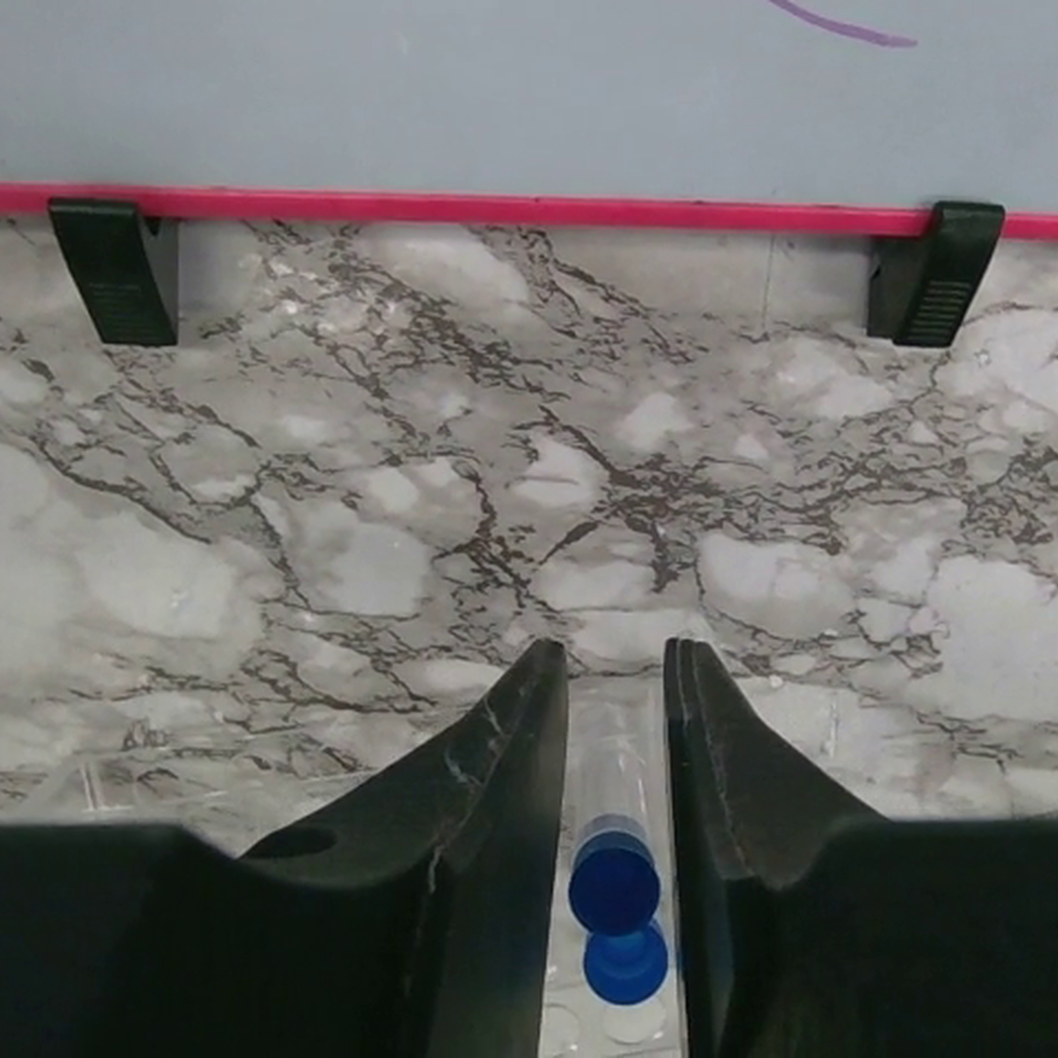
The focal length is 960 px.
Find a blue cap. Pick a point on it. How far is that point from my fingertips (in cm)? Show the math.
Where the fingertips would meet: at (621, 661), depth ≈ 14.9 cm
Blue cap: at (622, 959), depth ≈ 13.9 cm
Ahead = object depth - fingertip depth = 13.9 - 14.9 = -1.0 cm
Right of the fingertips ≈ 0.1 cm
Down from the fingertips ≈ 4.2 cm
Distance = √(ahead² + right² + down²) = √((-1.0)² + 0.1² + 4.2²) = 4.3 cm
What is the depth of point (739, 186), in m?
0.17
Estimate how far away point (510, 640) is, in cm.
21.7
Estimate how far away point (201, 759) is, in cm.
20.9
